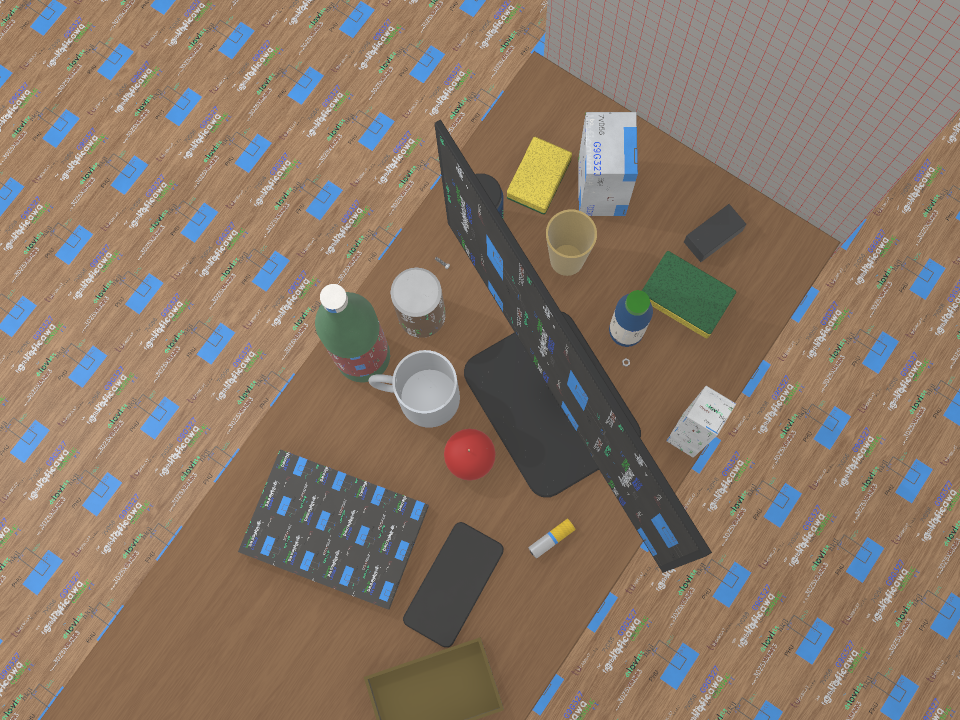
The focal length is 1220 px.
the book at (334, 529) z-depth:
5.3 feet
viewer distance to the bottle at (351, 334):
4.8 feet
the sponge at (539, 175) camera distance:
5.6 feet
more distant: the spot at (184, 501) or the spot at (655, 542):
the spot at (184, 501)
